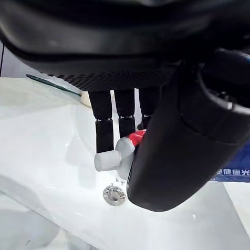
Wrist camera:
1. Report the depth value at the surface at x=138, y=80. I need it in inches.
3.1 inches.
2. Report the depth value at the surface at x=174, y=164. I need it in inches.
2.4 inches.
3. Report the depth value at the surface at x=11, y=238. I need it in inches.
6.3 inches.
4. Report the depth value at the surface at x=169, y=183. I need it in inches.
2.8 inches.
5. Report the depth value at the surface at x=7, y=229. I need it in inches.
6.5 inches.
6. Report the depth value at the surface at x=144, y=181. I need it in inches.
3.1 inches.
